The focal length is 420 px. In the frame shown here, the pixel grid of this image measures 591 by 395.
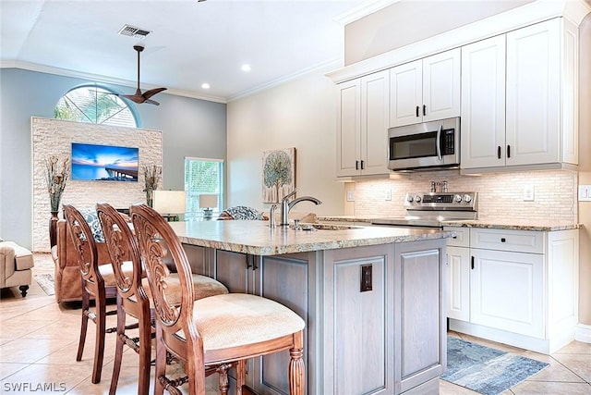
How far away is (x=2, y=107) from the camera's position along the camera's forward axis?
6.41 m

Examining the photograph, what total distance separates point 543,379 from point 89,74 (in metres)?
7.44

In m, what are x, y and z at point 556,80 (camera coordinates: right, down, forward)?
(1.90, -0.85, 3.04)

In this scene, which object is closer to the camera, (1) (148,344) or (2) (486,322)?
(1) (148,344)

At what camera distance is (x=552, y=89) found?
10.1 feet

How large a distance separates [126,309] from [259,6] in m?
3.52

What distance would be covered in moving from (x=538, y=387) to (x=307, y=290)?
1602 mm

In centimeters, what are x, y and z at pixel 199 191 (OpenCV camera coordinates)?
(-192, -11, 842)

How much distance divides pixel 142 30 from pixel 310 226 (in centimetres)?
391

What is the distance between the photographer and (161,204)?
621cm

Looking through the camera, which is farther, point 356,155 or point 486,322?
point 356,155

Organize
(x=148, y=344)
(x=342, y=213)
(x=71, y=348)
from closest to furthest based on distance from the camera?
(x=148, y=344), (x=71, y=348), (x=342, y=213)

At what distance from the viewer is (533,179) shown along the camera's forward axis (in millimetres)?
3461

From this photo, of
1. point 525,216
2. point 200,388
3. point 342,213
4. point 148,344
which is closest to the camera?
point 200,388

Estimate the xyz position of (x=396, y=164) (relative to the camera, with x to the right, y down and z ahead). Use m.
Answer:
(1.01, -0.33, 4.17)

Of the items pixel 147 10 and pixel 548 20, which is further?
pixel 147 10

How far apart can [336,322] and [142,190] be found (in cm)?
660

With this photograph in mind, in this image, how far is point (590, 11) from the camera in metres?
3.22

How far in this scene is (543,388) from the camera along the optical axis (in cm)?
235

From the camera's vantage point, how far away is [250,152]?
26.2 ft

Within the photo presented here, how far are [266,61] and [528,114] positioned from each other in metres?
4.00

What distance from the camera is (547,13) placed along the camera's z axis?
10.0ft

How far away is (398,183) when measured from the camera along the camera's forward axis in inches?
180
